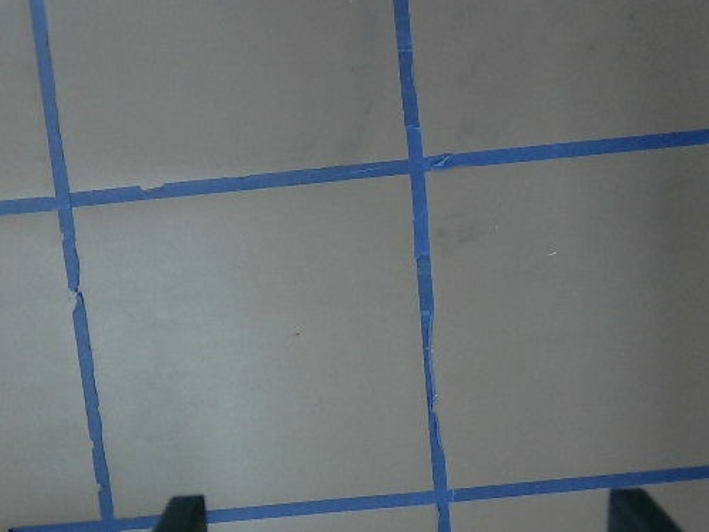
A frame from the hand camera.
Can you tell how far the surface at (189, 274) is from the camera? Give it in cm. No need to be exact. Its depth is about 46 cm.
What's the camera depth reading for the surface at (367, 132)? Give it in cm. No need to be exact. 45 cm or so.
If I'm looking through this camera, how far away is the surface at (417, 161)? Give it in cm. No need to be exact. About 45 cm from the camera.
